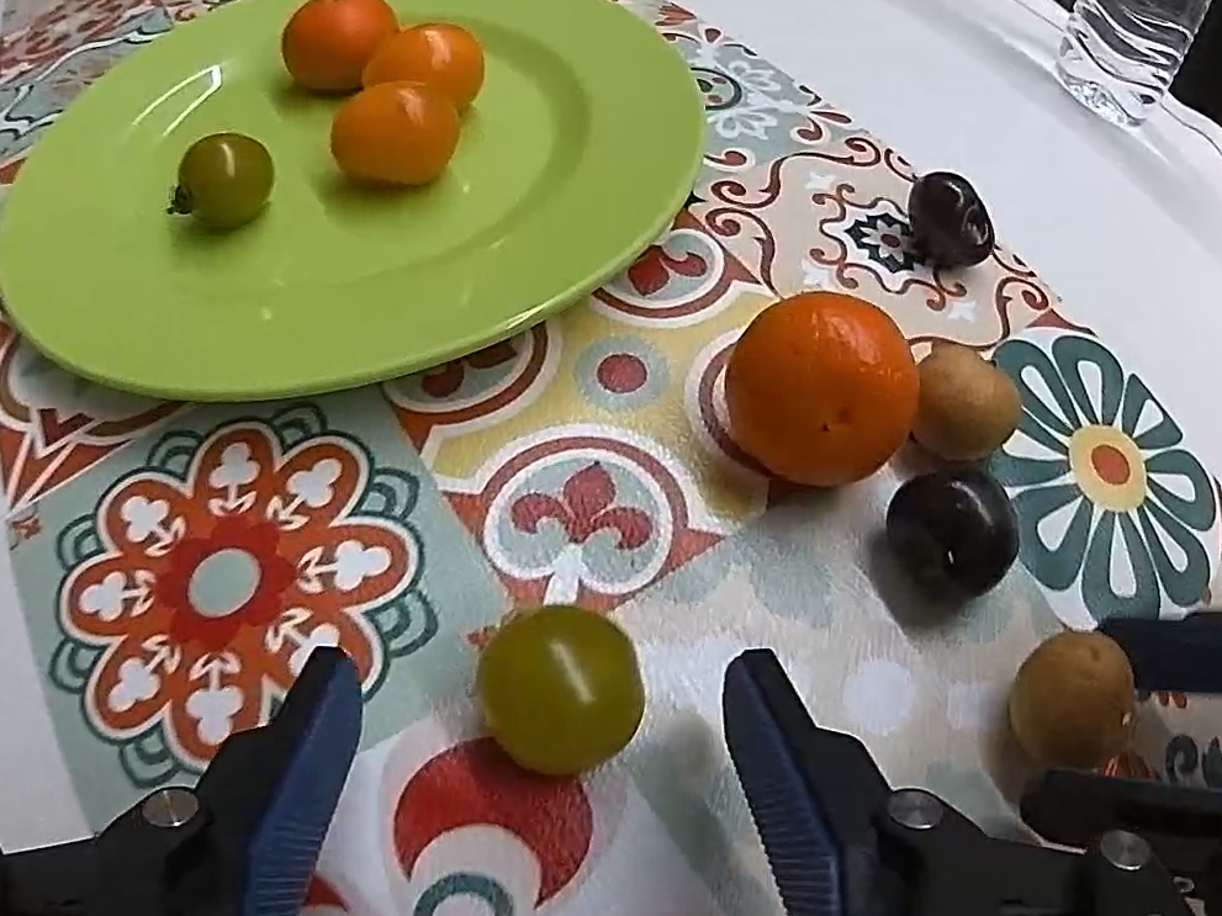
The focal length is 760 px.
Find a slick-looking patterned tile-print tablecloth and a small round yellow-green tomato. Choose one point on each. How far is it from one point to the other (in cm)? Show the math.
Slick-looking patterned tile-print tablecloth: at (231, 582), depth ~ 14.7 cm
Small round yellow-green tomato: at (560, 689), depth ~ 11.5 cm
Difference across the image ~ 6.8 cm
Depth difference = 14.7 - 11.5 = 3.2 cm
Distance = sqrt(difference across the image**2 + depth difference**2) = sqrt(6.8**2 + 3.2**2) = 7.5 cm
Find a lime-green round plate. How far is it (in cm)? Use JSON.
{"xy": [255, 323], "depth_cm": 16.6}
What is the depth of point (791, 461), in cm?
14.2
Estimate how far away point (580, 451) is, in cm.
16.4
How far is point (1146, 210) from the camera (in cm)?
22.9
